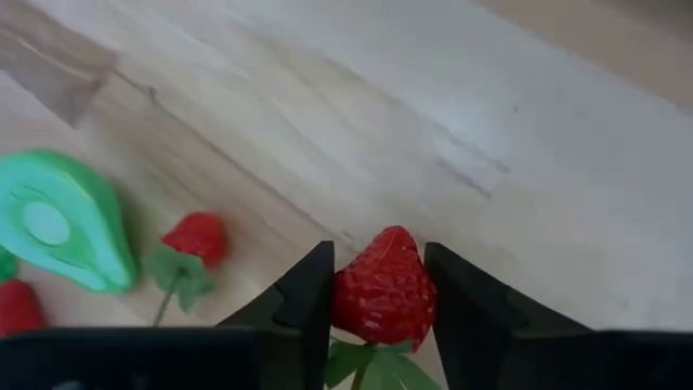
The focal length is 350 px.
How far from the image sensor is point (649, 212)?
0.111 meters

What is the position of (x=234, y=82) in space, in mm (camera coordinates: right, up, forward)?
(-47, 47, 145)

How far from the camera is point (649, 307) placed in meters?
0.109

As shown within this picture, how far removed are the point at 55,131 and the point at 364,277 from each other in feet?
0.547

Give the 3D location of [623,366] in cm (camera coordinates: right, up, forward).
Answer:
(3.0, -1.8, 3.8)

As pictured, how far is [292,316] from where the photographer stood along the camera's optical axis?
0.205 feet

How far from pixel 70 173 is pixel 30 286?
74 millimetres

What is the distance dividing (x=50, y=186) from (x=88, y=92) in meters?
0.058

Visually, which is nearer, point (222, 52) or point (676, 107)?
point (676, 107)

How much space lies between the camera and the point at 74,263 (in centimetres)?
13.8

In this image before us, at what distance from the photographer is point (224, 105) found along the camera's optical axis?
145 millimetres

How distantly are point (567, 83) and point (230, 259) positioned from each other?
13.8 centimetres

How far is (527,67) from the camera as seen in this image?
0.121 m

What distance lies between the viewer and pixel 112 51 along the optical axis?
16.0 cm

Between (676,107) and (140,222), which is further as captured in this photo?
(140,222)

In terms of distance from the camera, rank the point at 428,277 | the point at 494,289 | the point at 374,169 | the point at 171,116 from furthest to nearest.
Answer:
the point at 171,116 > the point at 374,169 > the point at 428,277 > the point at 494,289

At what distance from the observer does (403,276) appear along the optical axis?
90mm

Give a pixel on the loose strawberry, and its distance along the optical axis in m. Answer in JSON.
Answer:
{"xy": [195, 238], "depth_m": 0.126}
